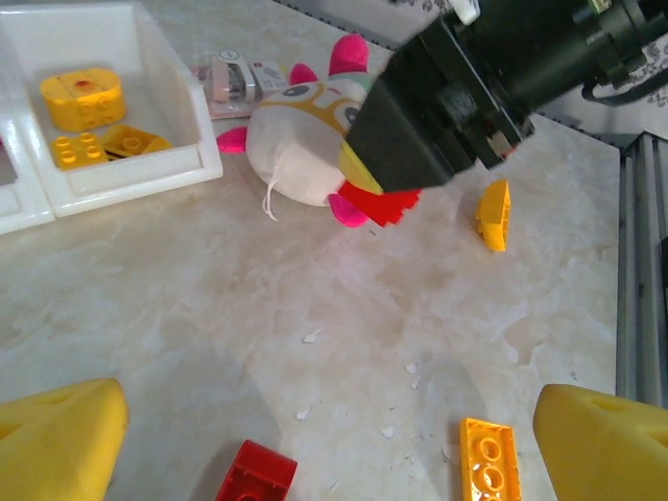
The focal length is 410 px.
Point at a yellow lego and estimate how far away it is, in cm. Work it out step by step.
Position in the image: (491, 472)
Edge pixels: (461, 461), (517, 458)
Span in the image = sqrt((517 - 461)**2 + (461 - 458)**2) = 56 px
Actual span ~ 3.5 cm
Depth = focal length * actual span / span in the image = 410 * 3.5 / 56 = 25.6 cm
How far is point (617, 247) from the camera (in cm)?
40.0
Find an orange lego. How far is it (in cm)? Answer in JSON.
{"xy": [73, 151], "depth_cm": 28.6}
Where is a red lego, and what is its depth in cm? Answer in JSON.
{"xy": [261, 475], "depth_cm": 21.0}
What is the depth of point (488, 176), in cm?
43.1
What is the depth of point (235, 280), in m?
0.301
